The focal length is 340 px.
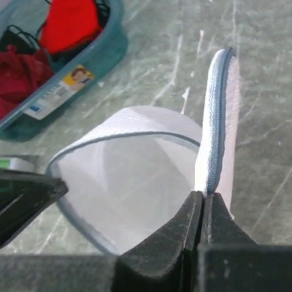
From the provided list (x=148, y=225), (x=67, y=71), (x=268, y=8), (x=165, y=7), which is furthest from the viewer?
(x=165, y=7)

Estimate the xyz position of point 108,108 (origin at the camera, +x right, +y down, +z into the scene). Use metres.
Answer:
(-0.061, -0.065, 0.618)

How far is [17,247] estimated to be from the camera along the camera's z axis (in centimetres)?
60.4

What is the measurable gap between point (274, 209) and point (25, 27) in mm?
608

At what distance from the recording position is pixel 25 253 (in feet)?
1.941

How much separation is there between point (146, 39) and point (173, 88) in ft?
0.420

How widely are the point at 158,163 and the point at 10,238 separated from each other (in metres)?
0.135

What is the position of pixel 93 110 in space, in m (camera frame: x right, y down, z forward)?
(-0.089, -0.063, 0.634)

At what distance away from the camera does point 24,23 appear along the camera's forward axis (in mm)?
738

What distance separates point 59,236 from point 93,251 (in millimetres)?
74

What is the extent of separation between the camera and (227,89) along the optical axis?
0.147 meters

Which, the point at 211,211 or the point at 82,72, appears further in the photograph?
the point at 82,72

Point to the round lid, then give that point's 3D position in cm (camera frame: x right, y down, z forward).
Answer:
(219, 120), at (3.2, -1.1, 14.3)

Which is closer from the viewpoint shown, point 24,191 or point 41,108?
point 24,191

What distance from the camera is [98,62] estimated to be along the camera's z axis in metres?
0.613

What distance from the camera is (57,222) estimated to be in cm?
58.2

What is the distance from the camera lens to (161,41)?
24.25 inches

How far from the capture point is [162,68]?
0.593m
